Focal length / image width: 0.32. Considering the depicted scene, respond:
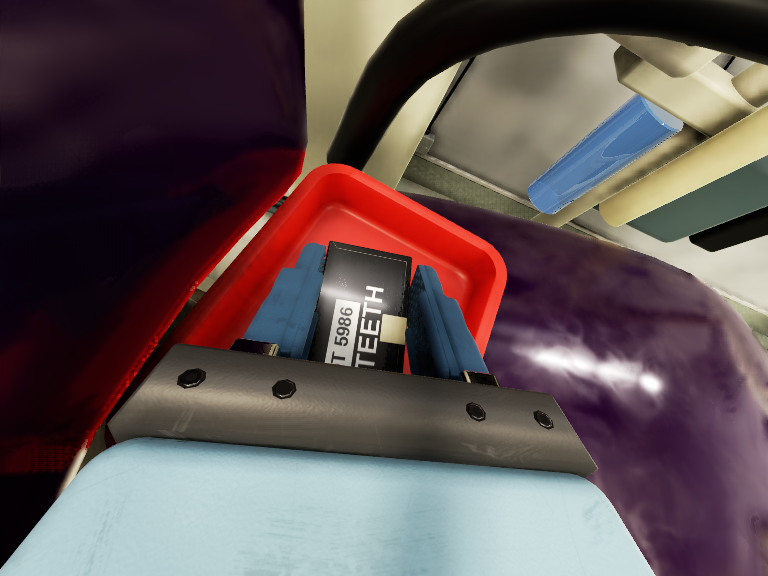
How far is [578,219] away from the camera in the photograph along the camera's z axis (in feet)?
3.00

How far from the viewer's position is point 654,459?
0.682 feet

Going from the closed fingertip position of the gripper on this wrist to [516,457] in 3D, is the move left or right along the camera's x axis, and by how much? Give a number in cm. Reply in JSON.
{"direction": "right", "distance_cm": 3.6}

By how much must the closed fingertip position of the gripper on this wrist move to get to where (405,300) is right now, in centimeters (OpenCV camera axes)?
(2.1, 1.3, -0.1)

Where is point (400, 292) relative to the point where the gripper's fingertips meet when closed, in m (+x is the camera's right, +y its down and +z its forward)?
(0.018, 0.009, 0.000)

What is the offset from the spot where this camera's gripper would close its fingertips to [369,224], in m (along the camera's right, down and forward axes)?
(-0.003, -0.048, 0.084)

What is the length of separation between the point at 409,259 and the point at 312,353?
0.07 metres

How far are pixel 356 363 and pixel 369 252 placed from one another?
62mm

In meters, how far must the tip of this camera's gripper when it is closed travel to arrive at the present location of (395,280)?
0.02

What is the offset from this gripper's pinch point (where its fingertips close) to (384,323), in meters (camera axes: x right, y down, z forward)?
(0.009, 0.025, -0.008)

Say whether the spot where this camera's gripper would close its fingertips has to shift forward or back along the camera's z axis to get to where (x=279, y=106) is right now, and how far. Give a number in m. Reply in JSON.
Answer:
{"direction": "back", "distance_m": 0.022}

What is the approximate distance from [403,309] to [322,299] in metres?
0.04

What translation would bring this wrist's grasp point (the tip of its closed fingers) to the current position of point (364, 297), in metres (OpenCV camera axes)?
(-0.002, 0.011, -0.005)

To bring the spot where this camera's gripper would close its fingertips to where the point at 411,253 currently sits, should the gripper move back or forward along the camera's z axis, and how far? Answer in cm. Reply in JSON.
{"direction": "forward", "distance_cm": 8.3}

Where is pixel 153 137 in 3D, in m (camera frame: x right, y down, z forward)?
(-0.075, -0.049, 0.091)

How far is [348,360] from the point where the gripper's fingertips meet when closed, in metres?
0.05

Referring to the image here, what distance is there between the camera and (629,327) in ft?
0.82

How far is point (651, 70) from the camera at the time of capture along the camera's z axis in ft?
0.99

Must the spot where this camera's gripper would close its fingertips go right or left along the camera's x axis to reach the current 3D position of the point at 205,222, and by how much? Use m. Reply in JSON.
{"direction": "left", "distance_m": 0.068}

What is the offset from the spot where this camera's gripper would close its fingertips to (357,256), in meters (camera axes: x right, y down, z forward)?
(-0.006, -0.012, 0.003)
